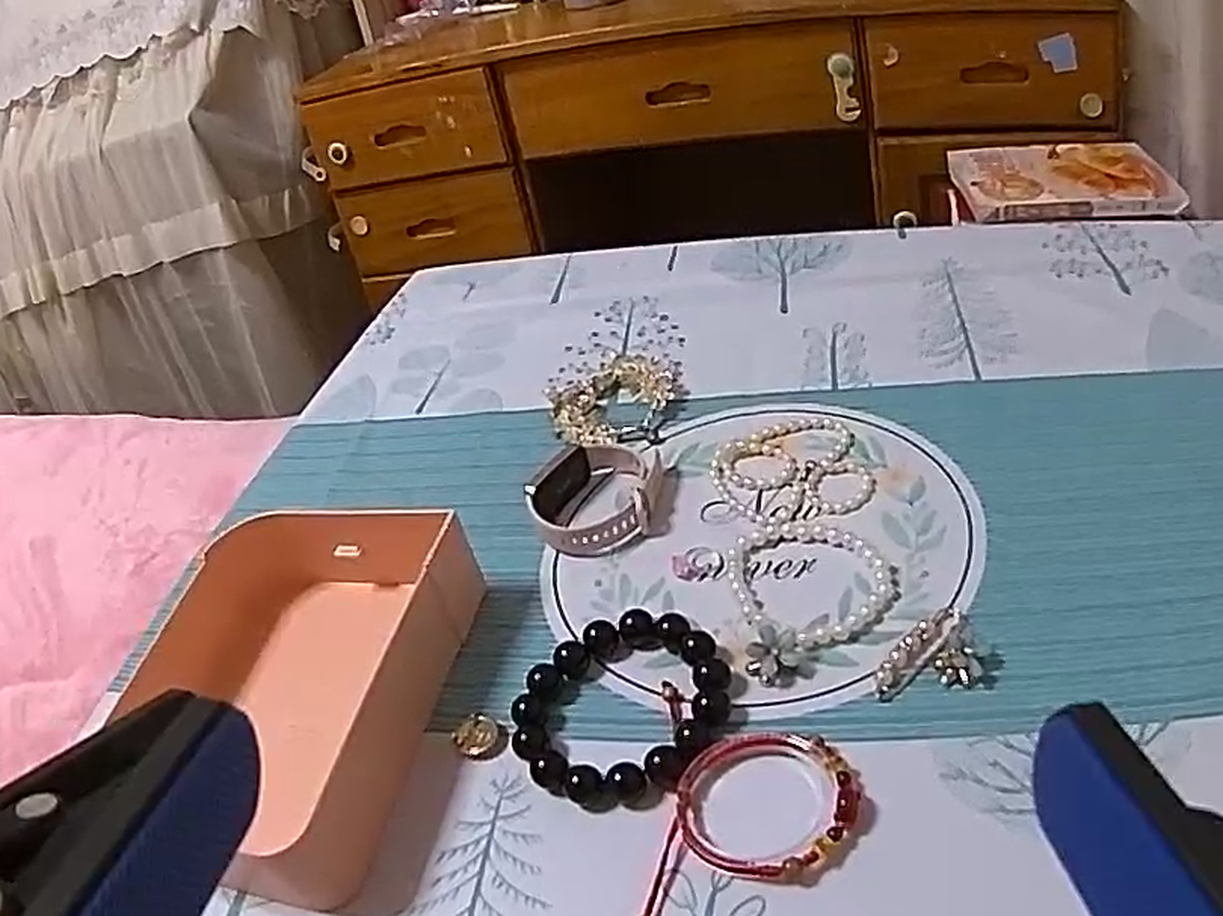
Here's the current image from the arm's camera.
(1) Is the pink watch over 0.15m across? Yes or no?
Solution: no
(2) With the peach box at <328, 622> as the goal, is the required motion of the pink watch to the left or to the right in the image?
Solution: left
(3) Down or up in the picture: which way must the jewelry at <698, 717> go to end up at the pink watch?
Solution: up
